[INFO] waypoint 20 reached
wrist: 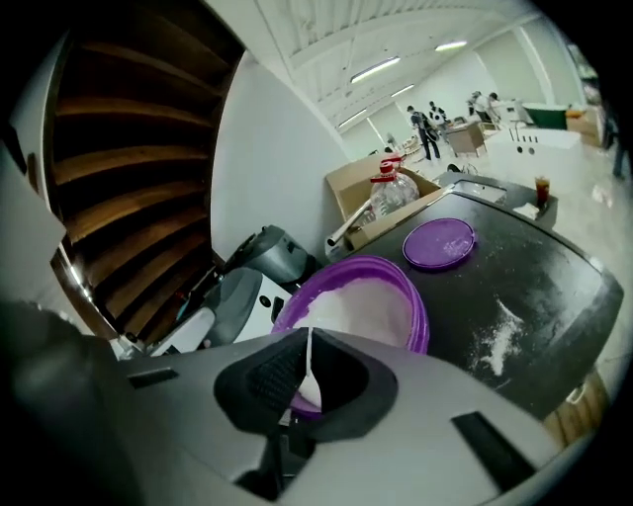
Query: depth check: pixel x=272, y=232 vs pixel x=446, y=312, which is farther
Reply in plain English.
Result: Comparing how far pixel x=272, y=232 and pixel x=446, y=312 are from the camera, the farther is pixel x=272, y=232.
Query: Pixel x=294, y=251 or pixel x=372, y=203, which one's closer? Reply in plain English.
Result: Of pixel x=372, y=203 and pixel x=294, y=251, the shallower in depth is pixel x=372, y=203.
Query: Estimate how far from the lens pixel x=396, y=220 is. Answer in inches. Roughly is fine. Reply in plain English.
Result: The camera sees pixel x=396, y=220 at a depth of 23 inches.
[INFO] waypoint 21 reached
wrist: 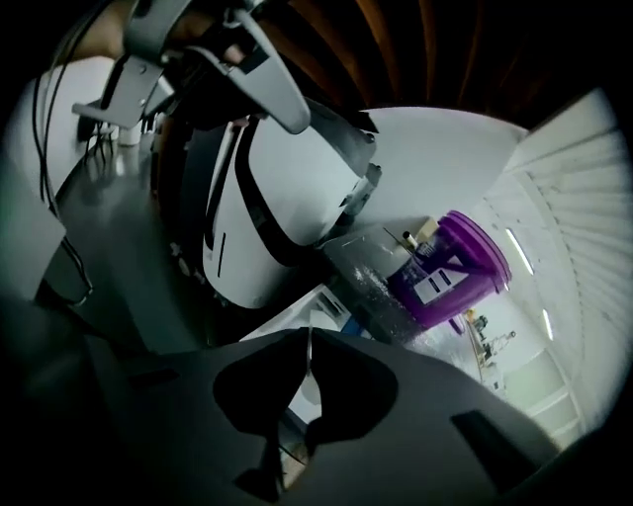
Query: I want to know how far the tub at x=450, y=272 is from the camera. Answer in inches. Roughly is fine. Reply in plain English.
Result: Along the camera's viewing axis, the tub at x=450, y=272 is 7 inches out.
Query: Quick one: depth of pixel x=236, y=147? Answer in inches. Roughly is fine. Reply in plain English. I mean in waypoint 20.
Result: The picture puts pixel x=236, y=147 at a depth of 41 inches.
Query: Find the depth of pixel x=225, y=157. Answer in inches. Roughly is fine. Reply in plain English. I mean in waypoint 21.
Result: Measured from the camera, pixel x=225, y=157 is 14 inches away.
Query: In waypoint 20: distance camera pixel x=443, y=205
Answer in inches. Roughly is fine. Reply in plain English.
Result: Seen from the camera, pixel x=443, y=205 lies at a depth of 13 inches.
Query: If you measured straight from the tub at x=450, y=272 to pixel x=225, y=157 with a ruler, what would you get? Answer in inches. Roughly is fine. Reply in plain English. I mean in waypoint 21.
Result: The tub at x=450, y=272 and pixel x=225, y=157 are 23 inches apart.
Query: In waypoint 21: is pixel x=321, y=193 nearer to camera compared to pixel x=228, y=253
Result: yes
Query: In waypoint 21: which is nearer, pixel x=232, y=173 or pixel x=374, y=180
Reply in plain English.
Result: Measured from the camera, the closer of pixel x=232, y=173 and pixel x=374, y=180 is pixel x=232, y=173.
